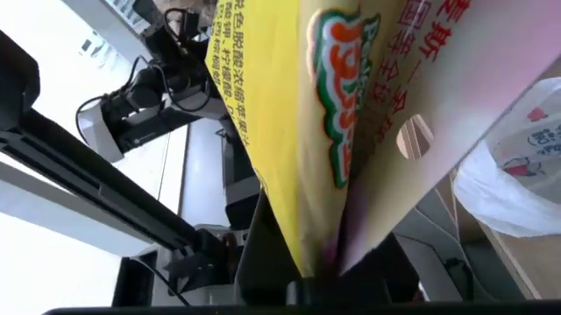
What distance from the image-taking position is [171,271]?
445 millimetres

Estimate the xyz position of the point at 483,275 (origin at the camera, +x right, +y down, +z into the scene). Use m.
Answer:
(0.692, 0.406, 0.959)

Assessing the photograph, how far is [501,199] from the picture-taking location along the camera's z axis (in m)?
0.412

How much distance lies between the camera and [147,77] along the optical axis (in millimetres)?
556

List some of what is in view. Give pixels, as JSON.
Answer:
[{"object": "snack bag", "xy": [351, 131]}]

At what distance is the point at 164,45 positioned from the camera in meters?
0.524

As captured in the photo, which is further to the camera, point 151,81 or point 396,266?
point 151,81

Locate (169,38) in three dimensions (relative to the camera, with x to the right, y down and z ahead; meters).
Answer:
(-0.201, -0.215, 0.524)

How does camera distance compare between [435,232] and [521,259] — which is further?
[435,232]

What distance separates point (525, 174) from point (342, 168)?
1.894 ft

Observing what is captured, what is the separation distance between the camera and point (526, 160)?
0.483 meters

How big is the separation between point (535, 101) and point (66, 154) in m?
0.691

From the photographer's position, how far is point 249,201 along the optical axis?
0.582 metres

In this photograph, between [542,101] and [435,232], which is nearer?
[542,101]

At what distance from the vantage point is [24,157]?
0.253 m

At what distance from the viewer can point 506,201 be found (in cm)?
40.9

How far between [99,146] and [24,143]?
1.302 feet

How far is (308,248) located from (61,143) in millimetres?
282
